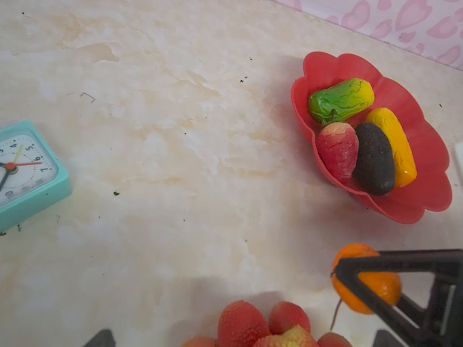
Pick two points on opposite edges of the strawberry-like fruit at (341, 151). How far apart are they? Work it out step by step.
Real size ≈ 4.7 cm
Edges: (320, 158), (358, 147)
Apparent size = √((358 − 320)² + (158 − 147)²) = 40 px
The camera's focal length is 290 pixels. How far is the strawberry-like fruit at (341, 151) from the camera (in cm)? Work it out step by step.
Distance = focal length × real size / apparent size = 290 × 4.7 / 40 = 34.1 cm
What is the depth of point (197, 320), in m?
0.24
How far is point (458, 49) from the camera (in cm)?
70.8
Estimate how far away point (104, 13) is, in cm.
36.0
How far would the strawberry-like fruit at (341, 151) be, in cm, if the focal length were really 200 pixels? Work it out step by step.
Distance = focal length × real size / apparent size = 200 × 4.7 / 40 = 23.5 cm
